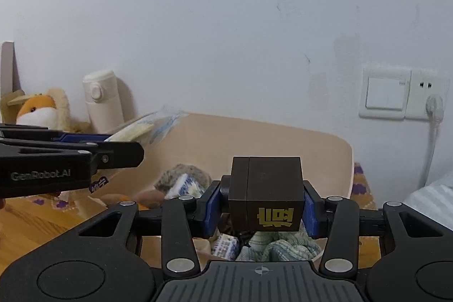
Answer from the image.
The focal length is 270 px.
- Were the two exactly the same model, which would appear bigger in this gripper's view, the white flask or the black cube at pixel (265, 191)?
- The black cube.
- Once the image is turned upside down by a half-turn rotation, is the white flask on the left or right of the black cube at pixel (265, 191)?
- Right.
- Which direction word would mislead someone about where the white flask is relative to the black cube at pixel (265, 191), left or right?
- Right.
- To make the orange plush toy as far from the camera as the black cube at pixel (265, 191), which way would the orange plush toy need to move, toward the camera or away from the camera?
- Toward the camera.
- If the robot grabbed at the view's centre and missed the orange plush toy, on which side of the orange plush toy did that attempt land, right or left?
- Right.
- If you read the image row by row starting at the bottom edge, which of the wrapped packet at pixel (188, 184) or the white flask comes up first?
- The wrapped packet.
